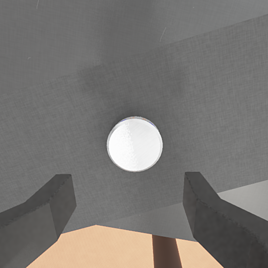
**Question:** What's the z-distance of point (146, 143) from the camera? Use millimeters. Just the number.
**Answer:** 241

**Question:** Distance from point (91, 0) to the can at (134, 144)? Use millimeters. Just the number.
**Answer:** 212

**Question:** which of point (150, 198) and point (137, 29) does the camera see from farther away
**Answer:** point (150, 198)

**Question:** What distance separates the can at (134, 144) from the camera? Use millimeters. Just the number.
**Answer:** 243

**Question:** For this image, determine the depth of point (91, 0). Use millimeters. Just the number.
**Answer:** 233

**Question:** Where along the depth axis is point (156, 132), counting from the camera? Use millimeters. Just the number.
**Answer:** 237

